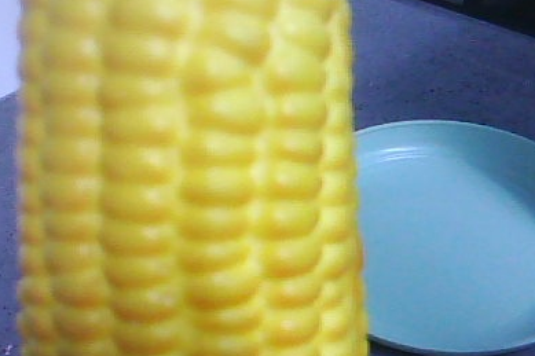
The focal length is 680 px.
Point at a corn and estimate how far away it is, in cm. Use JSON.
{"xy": [194, 322], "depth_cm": 7.6}
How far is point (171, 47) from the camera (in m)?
0.072
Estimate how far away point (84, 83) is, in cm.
7.4
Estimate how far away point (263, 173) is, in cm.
7.5
